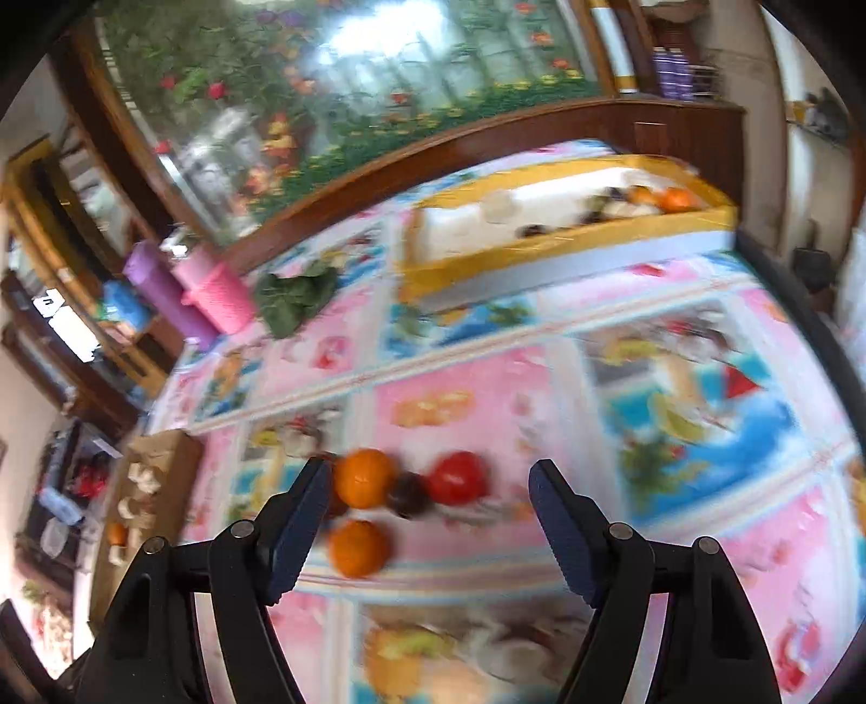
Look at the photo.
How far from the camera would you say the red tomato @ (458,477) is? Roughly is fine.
The estimated depth of the red tomato @ (458,477) from the camera is 15 centimeters.

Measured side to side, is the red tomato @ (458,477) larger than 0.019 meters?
Yes.

